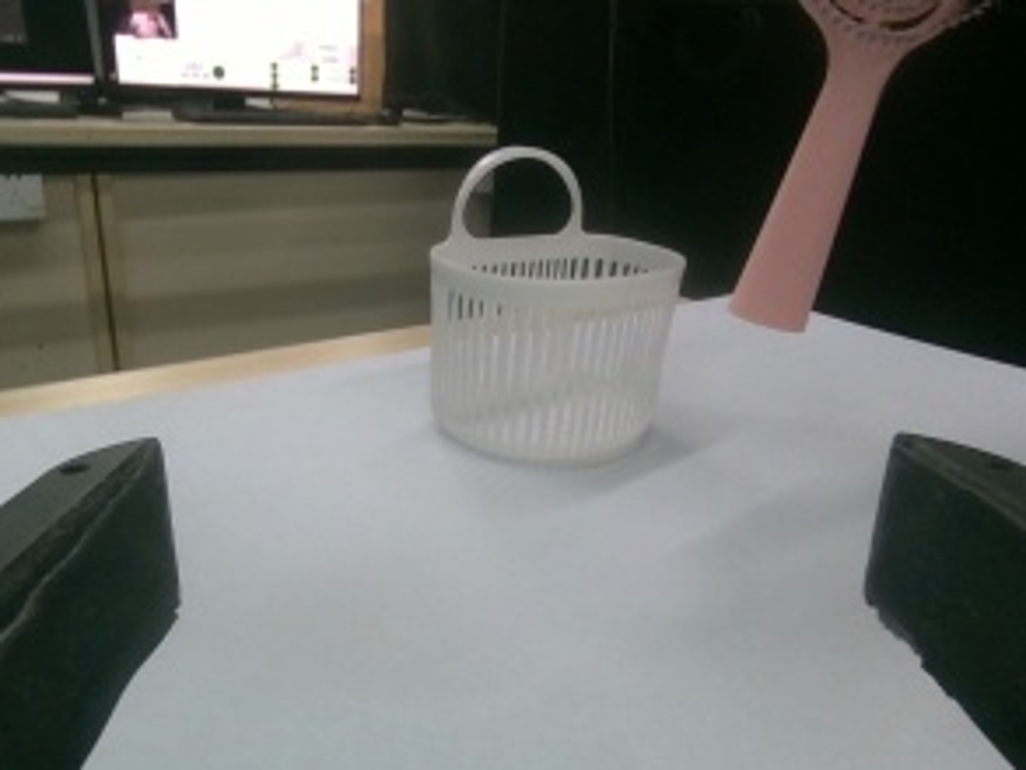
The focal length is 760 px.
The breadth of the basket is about 12.0 centimeters.
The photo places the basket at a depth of 33.5 centimeters.
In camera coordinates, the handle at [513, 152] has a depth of 39.1 centimeters.
